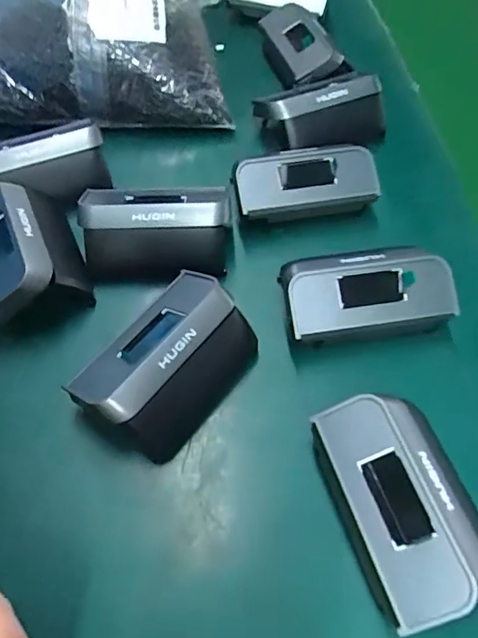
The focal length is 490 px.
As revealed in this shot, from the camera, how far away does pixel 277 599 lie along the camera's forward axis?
176 mm

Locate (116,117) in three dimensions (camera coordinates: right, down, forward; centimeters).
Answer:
(-7.6, -12.4, 30.3)

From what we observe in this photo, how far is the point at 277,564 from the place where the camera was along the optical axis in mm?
179

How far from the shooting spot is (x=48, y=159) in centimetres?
26.5

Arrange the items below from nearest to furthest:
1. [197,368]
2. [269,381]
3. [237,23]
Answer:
[197,368] → [269,381] → [237,23]

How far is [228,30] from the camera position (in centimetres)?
38.4

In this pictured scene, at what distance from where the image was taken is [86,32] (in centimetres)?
28.5

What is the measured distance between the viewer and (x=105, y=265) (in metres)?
0.244

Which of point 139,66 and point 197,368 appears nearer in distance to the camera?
point 197,368

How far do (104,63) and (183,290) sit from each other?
16.5cm

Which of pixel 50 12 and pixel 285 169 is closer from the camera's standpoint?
pixel 285 169

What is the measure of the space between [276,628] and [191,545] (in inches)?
1.61

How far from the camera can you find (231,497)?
0.189 meters

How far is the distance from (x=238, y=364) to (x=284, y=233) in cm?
8.1

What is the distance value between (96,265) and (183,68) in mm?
137

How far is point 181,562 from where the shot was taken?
0.182m

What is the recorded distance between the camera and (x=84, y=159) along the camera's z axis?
267 millimetres

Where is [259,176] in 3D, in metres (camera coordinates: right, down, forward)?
(0.011, -0.075, 0.256)

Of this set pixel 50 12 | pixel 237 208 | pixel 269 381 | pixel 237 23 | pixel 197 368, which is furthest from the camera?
pixel 237 23

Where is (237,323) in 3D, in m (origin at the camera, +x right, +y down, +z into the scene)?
(-0.001, 0.002, 0.212)

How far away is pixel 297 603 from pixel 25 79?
30.7 centimetres

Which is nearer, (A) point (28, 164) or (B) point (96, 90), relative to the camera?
(A) point (28, 164)

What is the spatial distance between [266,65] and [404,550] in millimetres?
335
